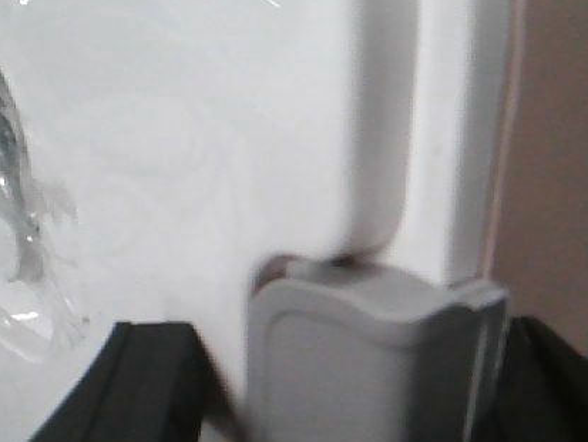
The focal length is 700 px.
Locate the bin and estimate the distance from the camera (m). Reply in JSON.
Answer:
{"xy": [573, 72], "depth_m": 0.082}

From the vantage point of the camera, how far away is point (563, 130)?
8.6 cm

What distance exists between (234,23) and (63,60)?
0.044 metres

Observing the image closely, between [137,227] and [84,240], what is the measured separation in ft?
0.067

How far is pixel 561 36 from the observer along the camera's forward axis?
79 mm

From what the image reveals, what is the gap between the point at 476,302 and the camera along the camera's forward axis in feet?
0.271

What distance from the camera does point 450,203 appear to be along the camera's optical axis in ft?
0.265

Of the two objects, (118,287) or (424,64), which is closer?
(424,64)

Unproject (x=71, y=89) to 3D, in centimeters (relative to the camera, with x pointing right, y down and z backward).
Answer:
(-3.7, -2.2, -11.8)

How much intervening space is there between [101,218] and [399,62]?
2.74 inches

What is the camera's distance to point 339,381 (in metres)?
0.086

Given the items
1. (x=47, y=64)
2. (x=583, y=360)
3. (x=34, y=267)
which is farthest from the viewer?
(x=34, y=267)

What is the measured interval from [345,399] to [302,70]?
0.039 m

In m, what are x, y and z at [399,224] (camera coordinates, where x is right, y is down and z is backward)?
(0.013, 0.000, -0.085)

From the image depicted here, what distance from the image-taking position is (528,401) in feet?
0.292

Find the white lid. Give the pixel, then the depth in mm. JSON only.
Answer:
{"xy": [177, 72], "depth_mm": 98}

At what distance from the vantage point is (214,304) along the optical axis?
10.9 cm

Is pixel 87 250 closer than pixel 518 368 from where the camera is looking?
No

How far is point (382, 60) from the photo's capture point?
0.075m
